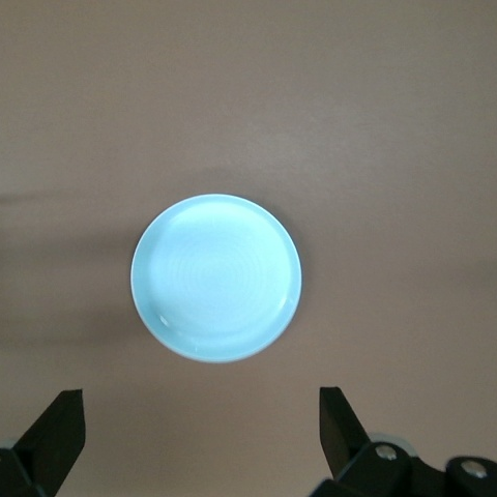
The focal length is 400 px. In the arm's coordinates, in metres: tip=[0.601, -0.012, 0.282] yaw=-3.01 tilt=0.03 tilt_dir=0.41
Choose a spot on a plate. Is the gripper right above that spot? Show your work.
Plate: at (216, 279)
Going straight down, the gripper lands at: (223, 272)
Offset right in the picture ≈ -0.007 m
Offset up in the picture ≈ -0.007 m
Picture right, in the arm's axes = (cos(yaw), sin(yaw)) = (cos(-3.01), sin(-3.01)) = (-0.991, -0.131)
Picture up, in the arm's axes = (-sin(yaw), cos(yaw)) = (0.131, -0.991)
Move = offset right × picture right + offset up × picture up = -0.007 × (-0.991, -0.131) + (-0.007) × (0.131, -0.991) = (0.006, 0.008) m
Goal = tip + move = (0.601, -0.012) + (0.006, 0.008) = (0.607, -0.004) m
Distance to move = √(0.006² + 0.008²) = 0.010 m
Lined up (within 0.02 m)? 0.010 < 0.02, so yes
